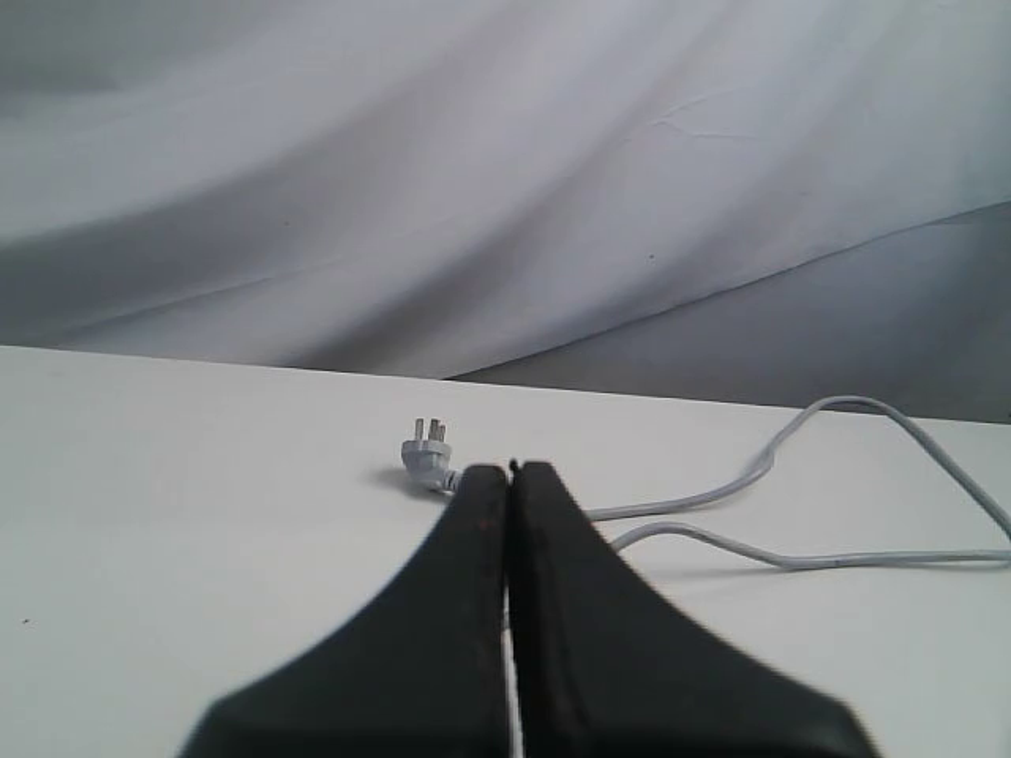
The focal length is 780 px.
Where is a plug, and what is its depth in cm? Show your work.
Location: (425, 460)
Opposite edges: (403, 465), (450, 454)
Size in pixels = √((450 − 403)² + (465 − 454)²) = 48 px
Physical size ≈ 3.4 cm
Depth = focal length × physical size / size in pixels = 780 × 3.4 / 48 = 55.2 cm
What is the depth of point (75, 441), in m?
0.57
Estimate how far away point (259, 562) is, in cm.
45.6
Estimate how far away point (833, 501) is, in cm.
57.1
